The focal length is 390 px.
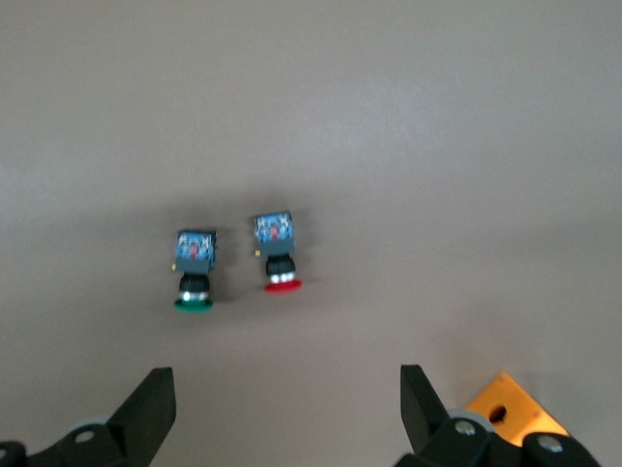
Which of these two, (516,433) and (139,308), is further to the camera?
(139,308)

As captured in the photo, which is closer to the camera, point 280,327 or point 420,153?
point 420,153

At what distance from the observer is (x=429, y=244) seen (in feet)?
1.292

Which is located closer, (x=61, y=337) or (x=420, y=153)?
(x=420, y=153)

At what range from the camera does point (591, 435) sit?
1.421ft

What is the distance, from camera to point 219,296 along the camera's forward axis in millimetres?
402

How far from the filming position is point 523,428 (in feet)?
1.153

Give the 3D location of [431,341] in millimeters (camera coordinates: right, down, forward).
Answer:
(129, 115, 411)

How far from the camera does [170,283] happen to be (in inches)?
15.68

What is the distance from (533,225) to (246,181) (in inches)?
11.66

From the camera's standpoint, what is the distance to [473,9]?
355mm

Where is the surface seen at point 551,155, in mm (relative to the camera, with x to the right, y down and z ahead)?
(240, -77, 380)

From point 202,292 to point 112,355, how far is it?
13.3 centimetres

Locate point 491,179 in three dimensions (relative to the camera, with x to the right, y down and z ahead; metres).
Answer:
(0.180, -0.054, 0.383)

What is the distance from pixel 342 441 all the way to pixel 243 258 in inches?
9.31

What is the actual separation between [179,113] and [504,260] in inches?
14.11

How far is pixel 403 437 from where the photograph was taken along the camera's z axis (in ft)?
1.415

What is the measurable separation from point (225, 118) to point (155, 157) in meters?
0.079

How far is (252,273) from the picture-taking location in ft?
1.306

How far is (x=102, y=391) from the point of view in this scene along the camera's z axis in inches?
16.44

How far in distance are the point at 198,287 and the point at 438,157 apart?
0.268m
